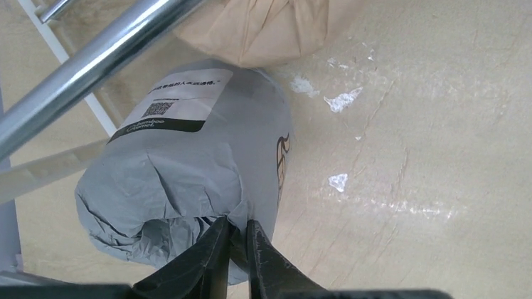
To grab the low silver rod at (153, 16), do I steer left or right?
Left
